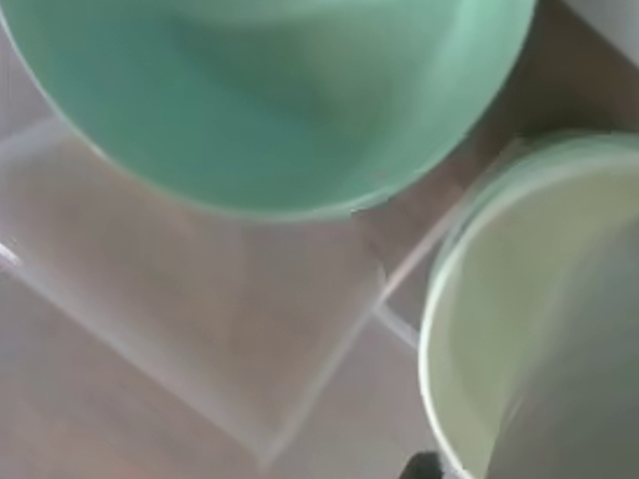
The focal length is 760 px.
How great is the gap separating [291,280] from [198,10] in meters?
0.09

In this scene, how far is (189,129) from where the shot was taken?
0.20 metres

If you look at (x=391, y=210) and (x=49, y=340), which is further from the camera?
(x=49, y=340)

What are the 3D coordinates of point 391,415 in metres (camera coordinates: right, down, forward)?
(0.026, 0.062, 0.270)

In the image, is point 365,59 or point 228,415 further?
point 228,415

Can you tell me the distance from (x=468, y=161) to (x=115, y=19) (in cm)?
10.8

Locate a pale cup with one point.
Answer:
(510, 268)

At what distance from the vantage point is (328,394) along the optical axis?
27.2 cm

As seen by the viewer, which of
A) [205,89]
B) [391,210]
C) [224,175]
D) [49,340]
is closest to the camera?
[224,175]

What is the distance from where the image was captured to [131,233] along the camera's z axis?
26.9cm

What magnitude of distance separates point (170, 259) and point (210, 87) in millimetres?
78

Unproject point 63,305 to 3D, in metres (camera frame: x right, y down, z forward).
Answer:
(-0.087, 0.023, 0.283)

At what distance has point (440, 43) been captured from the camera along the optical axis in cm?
20.0

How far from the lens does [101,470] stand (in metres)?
0.30

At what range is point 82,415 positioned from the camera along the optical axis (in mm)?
297

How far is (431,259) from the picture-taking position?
9.74 inches

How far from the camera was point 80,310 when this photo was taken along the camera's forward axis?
283 mm

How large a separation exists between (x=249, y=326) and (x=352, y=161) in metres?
0.10
